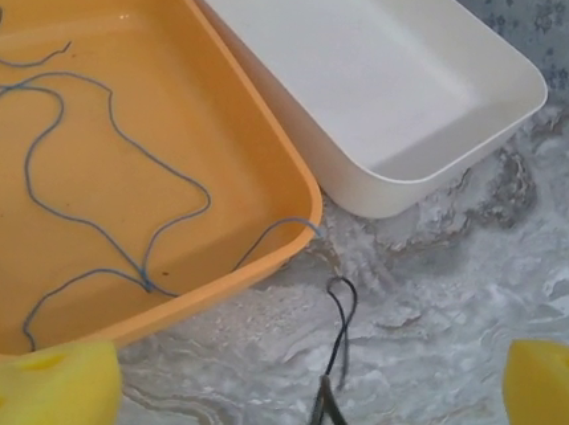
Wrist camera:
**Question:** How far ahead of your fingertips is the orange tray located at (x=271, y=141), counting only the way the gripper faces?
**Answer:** The fingertips would draw level with the orange tray located at (x=271, y=141) after a forward move of 0.313 m.

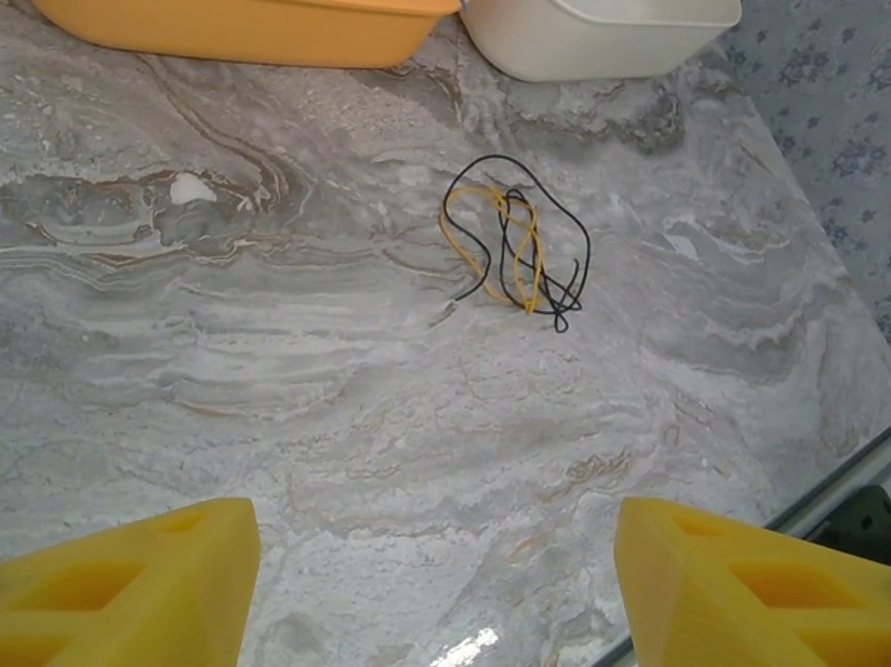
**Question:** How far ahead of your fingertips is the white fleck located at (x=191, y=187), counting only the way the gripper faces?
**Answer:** The fingertips would draw level with the white fleck located at (x=191, y=187) after a forward move of 0.219 m.

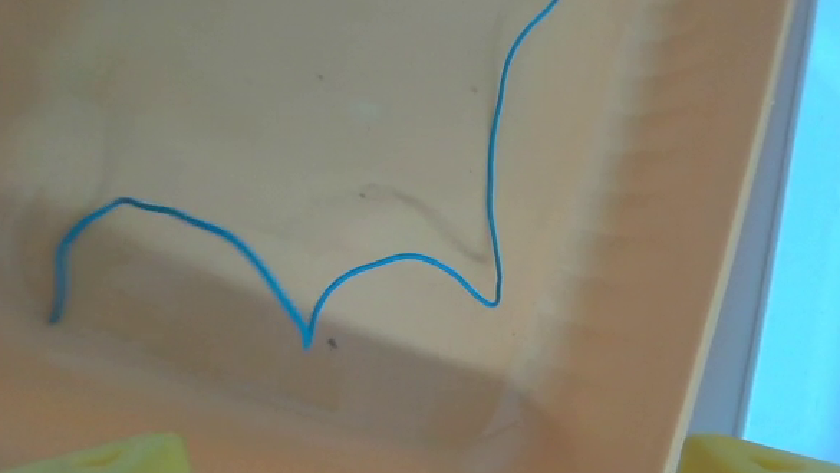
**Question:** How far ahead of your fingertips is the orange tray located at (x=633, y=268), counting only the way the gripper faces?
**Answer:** The fingertips would draw level with the orange tray located at (x=633, y=268) after a forward move of 0.148 m.

